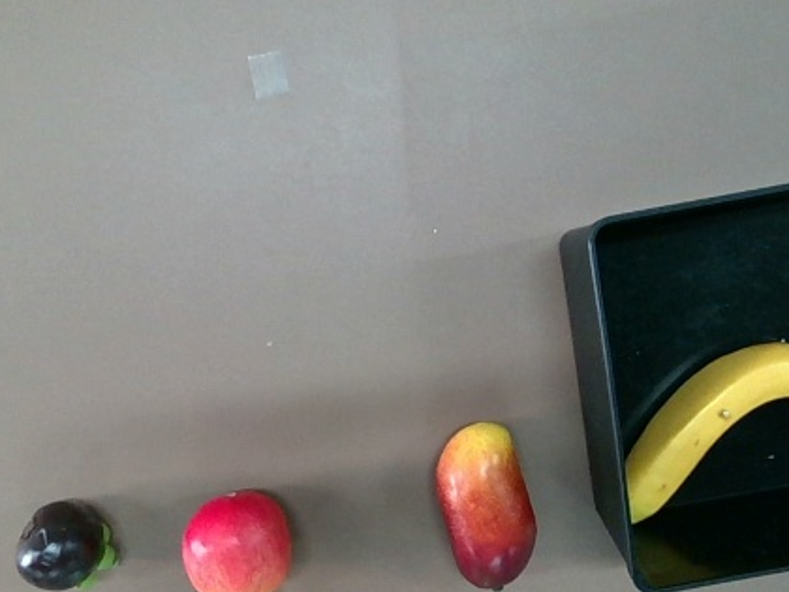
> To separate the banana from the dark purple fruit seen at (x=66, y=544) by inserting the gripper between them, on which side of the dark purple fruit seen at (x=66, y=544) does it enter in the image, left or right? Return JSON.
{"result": "right"}
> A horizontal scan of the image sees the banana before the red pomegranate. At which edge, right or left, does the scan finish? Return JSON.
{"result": "left"}
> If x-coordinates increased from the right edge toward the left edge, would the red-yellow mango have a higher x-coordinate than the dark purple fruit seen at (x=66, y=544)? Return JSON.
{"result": "no"}
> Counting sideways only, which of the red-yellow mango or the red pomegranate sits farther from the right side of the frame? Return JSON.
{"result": "the red pomegranate"}
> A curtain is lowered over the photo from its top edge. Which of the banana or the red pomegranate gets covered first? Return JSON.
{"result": "the banana"}
